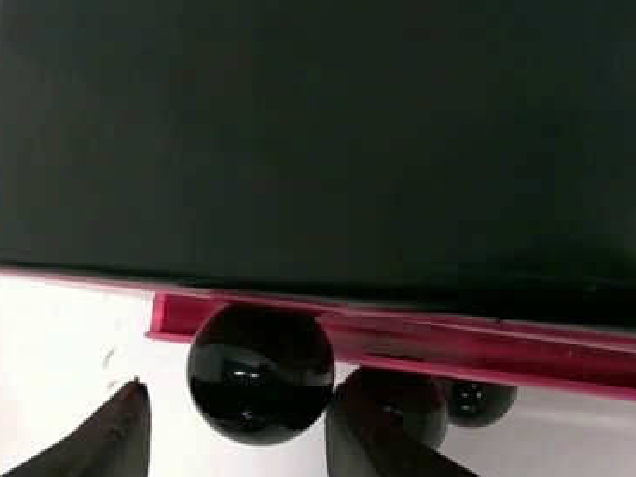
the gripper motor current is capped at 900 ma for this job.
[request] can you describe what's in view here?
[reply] a big dark surface fills the top of the view, with a pinkish-red strip along its lower edge. below it are three shiny black round knobs, the left one closest to the camera, against a whitish background. two dark gripper fingers reach in from the bottom.
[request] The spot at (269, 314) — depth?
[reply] 13.3 centimeters.
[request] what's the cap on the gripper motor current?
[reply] it's capped at 900 ma.
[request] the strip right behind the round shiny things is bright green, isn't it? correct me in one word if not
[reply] pink
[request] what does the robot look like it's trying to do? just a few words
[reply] grab a knob, probably to move a drawer
